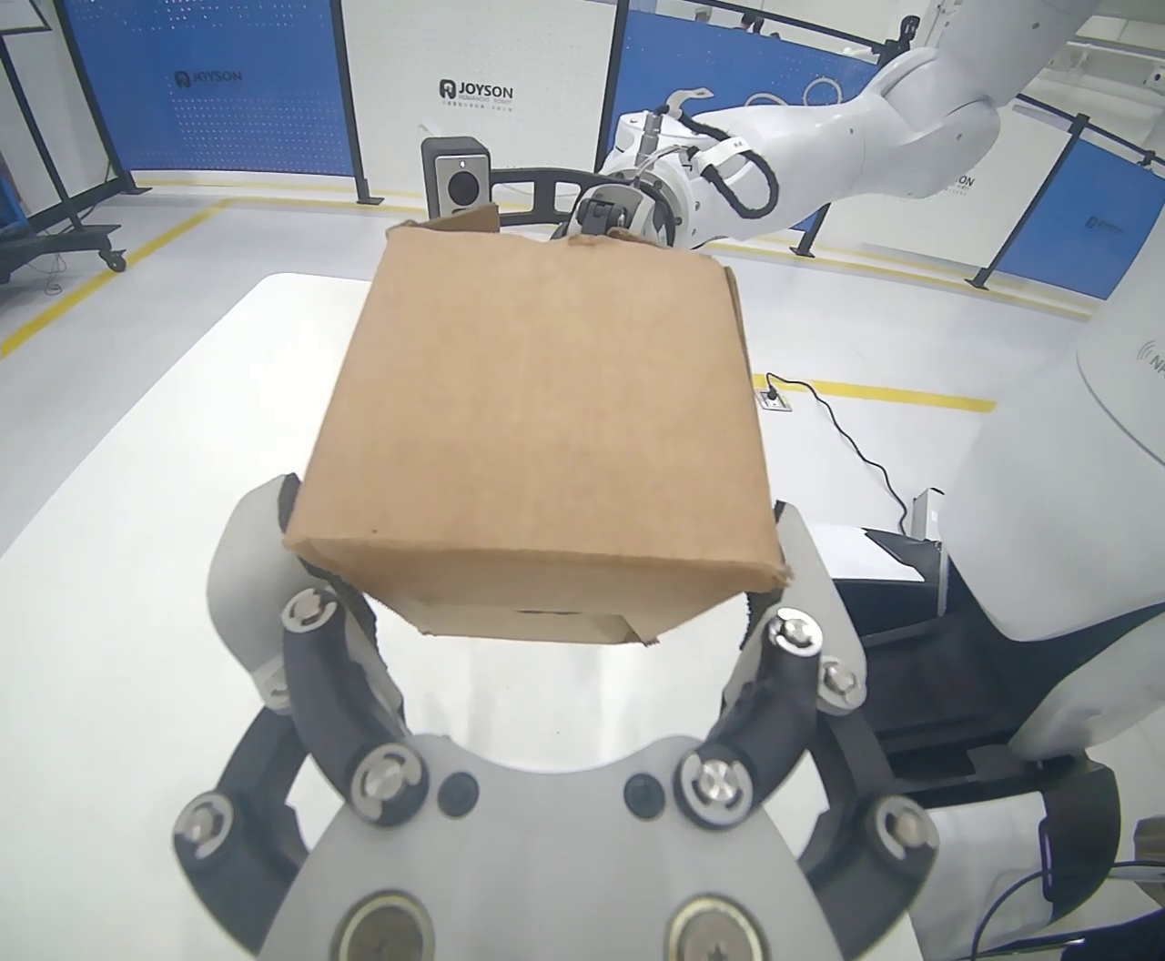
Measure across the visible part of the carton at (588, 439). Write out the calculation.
Actual span ≈ 8.6 cm
Edge pixels: (321, 425), (763, 449)
Span in pixels = √((763 - 321)² + (449 - 425)²) = 443 px
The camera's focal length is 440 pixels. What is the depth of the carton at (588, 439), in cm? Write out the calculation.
Depth = focal length × actual span / span in pixels = 440 × 8.6 / 443 = 8.5 cm
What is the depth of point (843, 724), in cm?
7.8
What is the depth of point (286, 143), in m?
2.425
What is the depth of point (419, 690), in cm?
26.4
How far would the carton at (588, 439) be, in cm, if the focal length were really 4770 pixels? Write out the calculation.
Depth = focal length × actual span / span in pixels = 4770 × 8.6 / 443 = 92.6 cm
